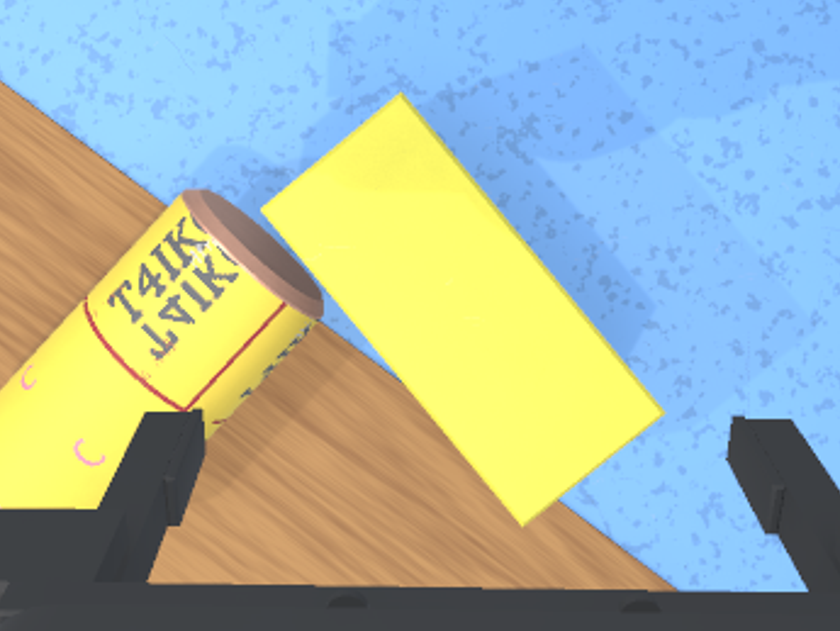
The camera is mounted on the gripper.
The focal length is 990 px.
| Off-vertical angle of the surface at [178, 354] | 77 deg |
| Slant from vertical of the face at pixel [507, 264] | 90 deg |
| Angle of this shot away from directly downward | 8 deg |
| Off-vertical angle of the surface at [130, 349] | 80 deg |
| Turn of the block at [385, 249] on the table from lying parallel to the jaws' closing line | 50 deg |
